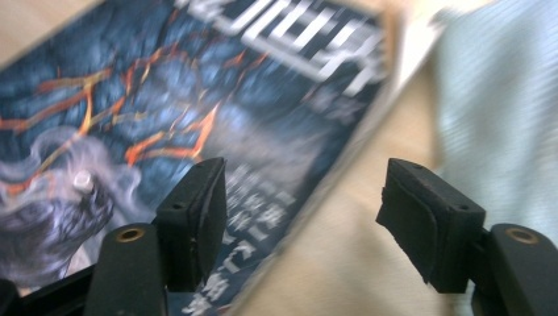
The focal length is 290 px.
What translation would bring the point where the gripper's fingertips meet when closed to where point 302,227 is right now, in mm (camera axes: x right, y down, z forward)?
(1, 23, 9)

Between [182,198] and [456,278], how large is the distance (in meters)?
0.068

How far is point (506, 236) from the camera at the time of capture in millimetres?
60

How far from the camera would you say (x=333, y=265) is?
11.4cm

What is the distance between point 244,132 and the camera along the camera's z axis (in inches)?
5.15

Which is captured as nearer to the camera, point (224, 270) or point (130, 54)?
point (224, 270)

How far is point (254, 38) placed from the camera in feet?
0.509

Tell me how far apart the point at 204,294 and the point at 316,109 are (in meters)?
0.090

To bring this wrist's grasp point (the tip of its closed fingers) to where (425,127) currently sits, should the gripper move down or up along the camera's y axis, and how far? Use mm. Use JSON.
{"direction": "up", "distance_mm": 22}

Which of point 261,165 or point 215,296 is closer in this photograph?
point 215,296

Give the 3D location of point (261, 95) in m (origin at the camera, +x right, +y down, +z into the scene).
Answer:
(-0.008, -0.030, 0.139)

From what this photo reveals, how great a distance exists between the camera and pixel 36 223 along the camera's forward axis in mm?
117

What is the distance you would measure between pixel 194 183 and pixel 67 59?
13.6 centimetres

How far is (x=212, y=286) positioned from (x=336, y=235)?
5.2cm

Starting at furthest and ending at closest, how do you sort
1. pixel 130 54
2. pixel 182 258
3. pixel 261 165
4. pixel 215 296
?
pixel 130 54 > pixel 261 165 > pixel 215 296 > pixel 182 258

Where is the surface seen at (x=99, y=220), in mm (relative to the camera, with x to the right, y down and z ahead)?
(-73, 26, 116)

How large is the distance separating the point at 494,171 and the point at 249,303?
120 mm

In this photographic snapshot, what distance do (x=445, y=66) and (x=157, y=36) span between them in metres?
0.154

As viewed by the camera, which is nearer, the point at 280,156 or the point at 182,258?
the point at 182,258

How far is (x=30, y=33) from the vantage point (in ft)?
0.584

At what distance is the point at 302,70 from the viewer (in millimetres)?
144

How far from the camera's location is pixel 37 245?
11.3cm

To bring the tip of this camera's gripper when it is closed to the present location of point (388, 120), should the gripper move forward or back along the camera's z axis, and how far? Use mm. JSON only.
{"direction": "forward", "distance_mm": 29}

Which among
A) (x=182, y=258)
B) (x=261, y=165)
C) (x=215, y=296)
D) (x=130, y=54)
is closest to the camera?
(x=182, y=258)

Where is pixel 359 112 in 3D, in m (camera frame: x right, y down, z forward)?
(0.037, -0.021, 0.132)

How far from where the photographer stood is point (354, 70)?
14.2 centimetres

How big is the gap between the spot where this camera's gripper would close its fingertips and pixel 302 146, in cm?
1.8
